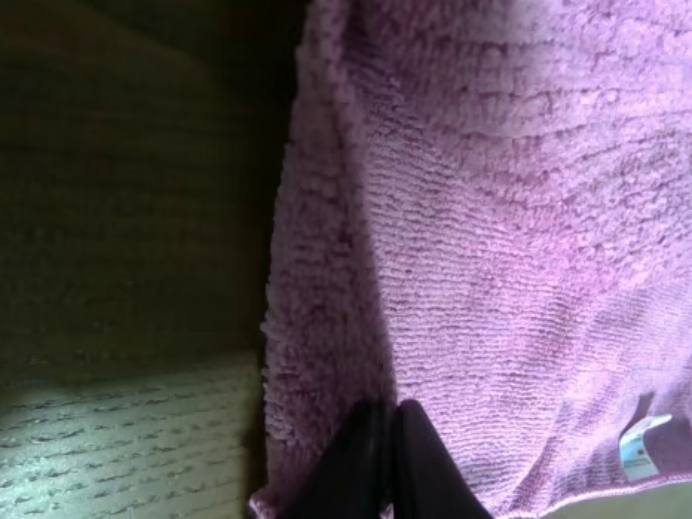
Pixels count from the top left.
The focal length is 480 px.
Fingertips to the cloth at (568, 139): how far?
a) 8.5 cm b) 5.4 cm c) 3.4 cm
a) 8.5 cm

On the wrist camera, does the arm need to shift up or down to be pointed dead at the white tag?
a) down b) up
a) down

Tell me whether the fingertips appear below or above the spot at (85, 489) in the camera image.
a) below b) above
b) above

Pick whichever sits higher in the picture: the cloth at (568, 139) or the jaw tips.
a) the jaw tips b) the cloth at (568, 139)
b) the cloth at (568, 139)

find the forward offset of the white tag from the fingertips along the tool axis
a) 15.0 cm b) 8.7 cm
b) 8.7 cm

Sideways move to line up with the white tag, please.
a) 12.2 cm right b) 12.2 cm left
a) 12.2 cm right

